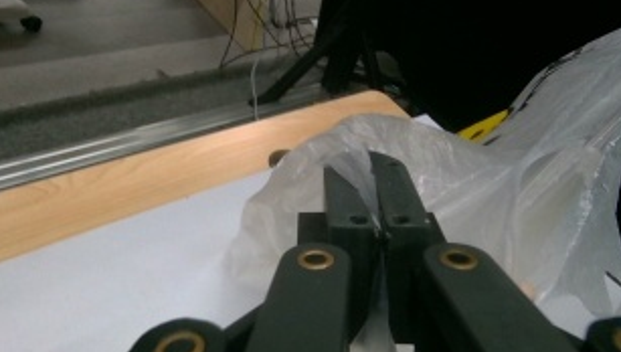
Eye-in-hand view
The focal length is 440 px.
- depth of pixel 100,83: 56.4in
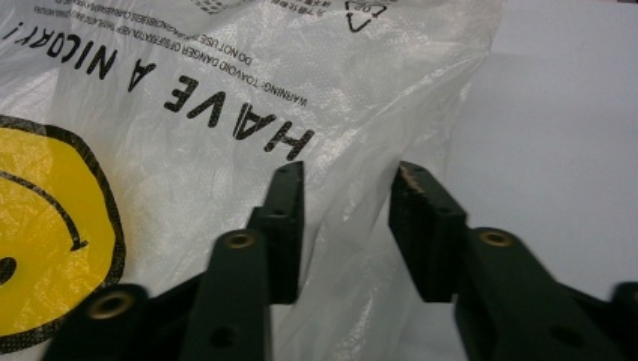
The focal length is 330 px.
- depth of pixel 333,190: 4.8in
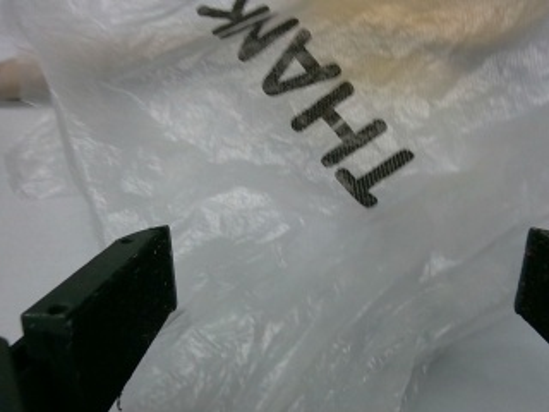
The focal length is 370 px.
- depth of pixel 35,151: 7.2in
